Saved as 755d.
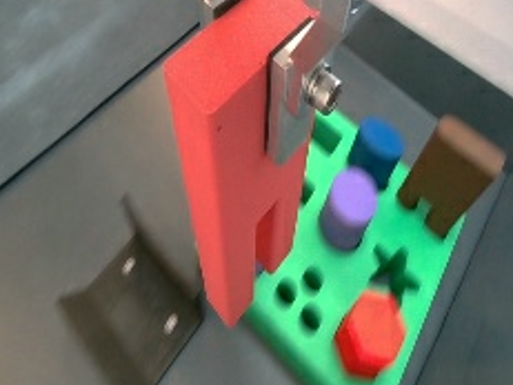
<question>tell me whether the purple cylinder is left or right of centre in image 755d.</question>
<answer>Right</answer>
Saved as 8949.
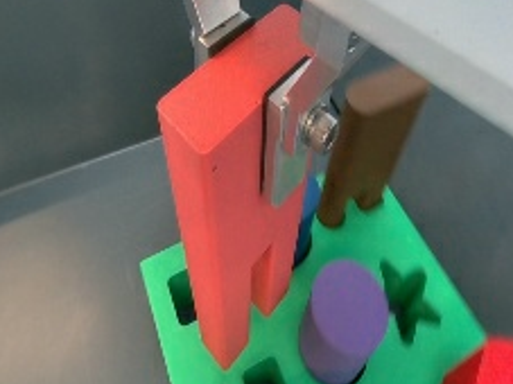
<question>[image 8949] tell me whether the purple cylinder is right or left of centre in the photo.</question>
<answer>Right</answer>
